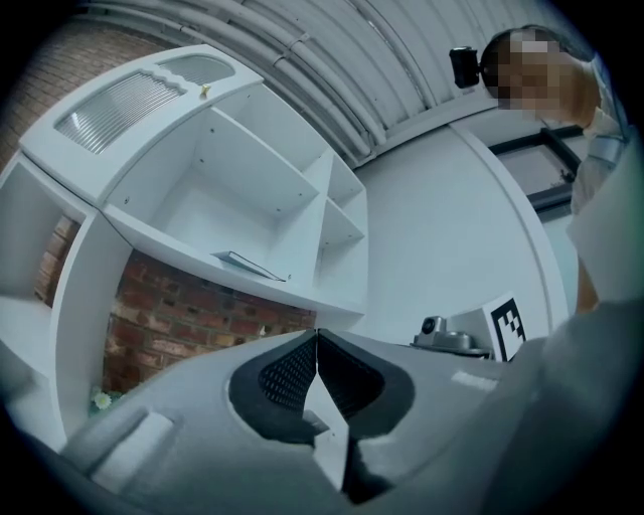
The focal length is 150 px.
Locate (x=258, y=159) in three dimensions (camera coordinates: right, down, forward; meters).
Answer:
(-0.170, -0.268, 0.365)

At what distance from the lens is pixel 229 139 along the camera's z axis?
30.7 centimetres

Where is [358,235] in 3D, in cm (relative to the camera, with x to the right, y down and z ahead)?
(17.0, -8.4, 63.7)

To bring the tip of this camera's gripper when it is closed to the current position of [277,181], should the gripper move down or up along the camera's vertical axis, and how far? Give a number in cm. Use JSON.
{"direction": "up", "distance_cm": 28.3}

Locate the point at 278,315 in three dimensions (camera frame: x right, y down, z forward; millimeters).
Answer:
(-170, 250, 596)

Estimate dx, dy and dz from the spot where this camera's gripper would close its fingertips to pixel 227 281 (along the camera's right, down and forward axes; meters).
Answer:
(-0.226, 0.009, 0.220)

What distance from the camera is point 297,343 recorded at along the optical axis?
0.090 metres

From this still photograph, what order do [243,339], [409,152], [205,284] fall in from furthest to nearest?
[409,152], [243,339], [205,284]

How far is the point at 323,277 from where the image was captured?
0.703 m

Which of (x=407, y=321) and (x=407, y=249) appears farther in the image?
(x=407, y=249)

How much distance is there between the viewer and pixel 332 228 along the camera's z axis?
2.036 ft

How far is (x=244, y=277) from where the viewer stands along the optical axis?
0.246 m

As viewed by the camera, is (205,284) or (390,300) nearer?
(205,284)

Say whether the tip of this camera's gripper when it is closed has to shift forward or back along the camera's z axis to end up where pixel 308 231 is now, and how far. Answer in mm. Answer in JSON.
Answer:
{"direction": "forward", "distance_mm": 315}

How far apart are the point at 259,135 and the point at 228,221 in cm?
42.8

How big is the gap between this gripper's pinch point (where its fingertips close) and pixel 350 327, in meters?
0.478

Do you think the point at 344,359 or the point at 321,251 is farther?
the point at 321,251

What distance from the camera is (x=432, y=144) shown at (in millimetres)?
931

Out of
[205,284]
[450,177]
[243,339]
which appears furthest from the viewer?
[450,177]

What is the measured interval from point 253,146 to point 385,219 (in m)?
0.947

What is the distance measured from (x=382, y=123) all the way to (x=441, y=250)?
53.41 inches

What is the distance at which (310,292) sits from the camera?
347mm

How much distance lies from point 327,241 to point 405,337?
63.6 centimetres

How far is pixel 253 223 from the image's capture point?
0.533 meters

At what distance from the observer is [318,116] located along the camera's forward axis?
3.181ft

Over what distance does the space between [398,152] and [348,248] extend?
121.4 cm

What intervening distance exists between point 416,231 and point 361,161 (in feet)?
2.668
